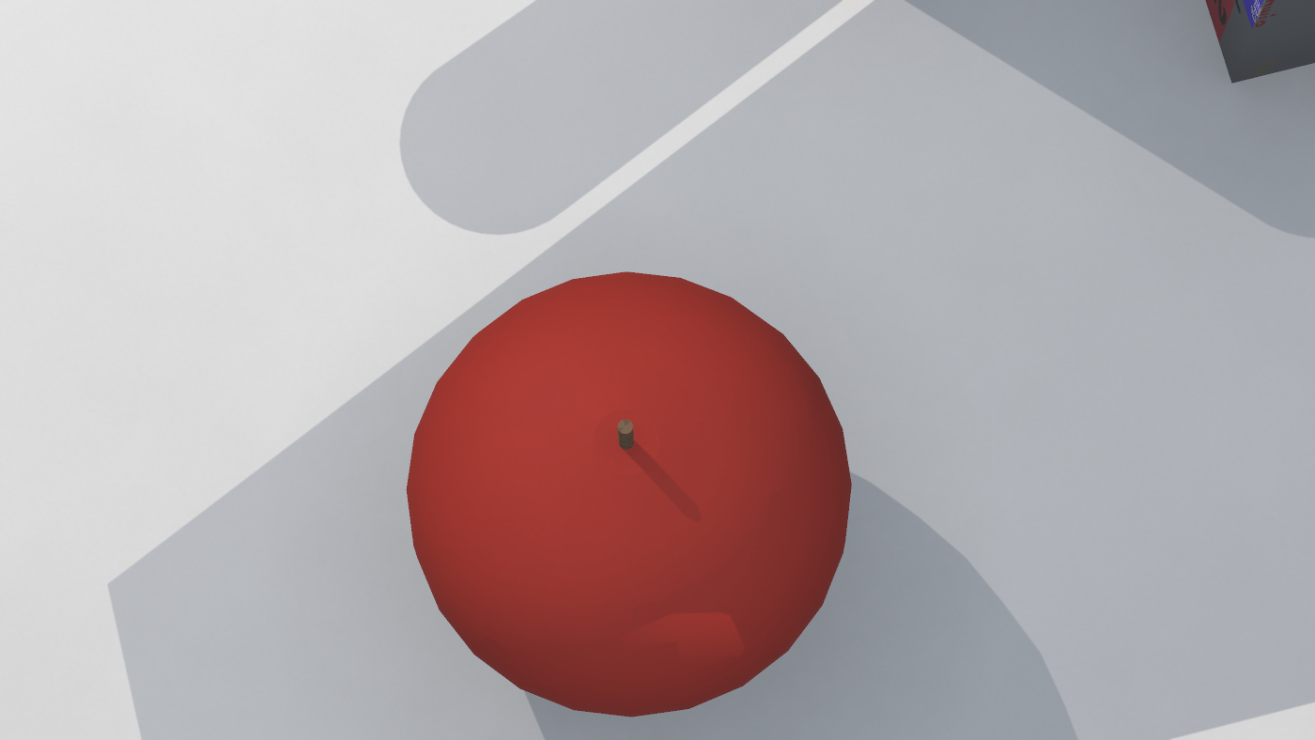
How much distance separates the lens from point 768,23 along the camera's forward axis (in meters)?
0.70

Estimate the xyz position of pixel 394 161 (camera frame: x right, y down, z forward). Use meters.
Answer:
(-0.050, -0.040, 0.696)

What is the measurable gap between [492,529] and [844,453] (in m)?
0.07

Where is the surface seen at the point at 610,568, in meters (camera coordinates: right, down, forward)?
(-0.008, 0.033, 0.606)

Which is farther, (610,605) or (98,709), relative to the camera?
(98,709)

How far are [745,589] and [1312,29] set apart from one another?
16.1cm

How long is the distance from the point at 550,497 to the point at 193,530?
98 mm

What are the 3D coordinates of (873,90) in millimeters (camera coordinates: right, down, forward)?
(41, -53, 699)

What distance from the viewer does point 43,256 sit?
0.69 m

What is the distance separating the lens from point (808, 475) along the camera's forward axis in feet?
2.03

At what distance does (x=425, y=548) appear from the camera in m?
0.63

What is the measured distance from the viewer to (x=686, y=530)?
23.86 inches

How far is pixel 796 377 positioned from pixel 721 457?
25mm

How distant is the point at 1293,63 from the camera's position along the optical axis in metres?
0.70

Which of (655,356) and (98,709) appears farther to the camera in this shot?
(98,709)

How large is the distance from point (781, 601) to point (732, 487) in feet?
0.08

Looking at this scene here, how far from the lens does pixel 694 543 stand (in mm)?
607

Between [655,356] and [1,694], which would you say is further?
[1,694]

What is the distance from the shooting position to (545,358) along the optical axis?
2.022ft

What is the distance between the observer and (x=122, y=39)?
0.70 m

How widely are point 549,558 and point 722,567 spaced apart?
0.094ft
